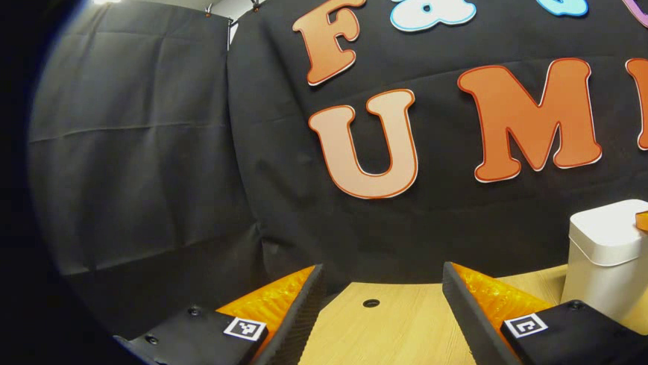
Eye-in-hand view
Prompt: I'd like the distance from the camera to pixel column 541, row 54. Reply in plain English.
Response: The estimated depth of pixel column 541, row 54 from the camera is 29 centimeters.

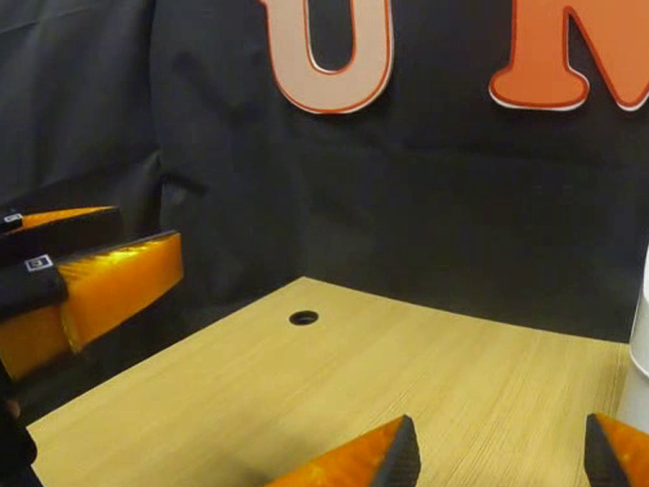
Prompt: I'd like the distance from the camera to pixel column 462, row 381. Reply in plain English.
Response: The estimated depth of pixel column 462, row 381 from the camera is 41 centimeters.

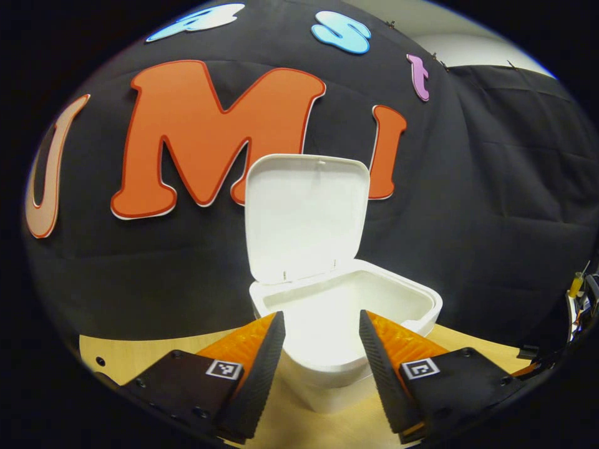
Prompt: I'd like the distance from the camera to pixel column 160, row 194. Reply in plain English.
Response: The estimated depth of pixel column 160, row 194 from the camera is 25 centimeters.

